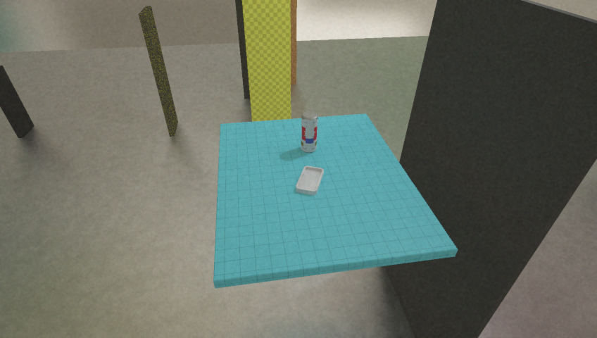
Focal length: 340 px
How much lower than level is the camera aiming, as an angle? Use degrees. About 37 degrees
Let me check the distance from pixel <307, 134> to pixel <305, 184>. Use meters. About 0.187 m
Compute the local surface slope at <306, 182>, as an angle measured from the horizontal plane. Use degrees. About 0 degrees
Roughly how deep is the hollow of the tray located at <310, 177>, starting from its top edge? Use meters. About 0.009 m
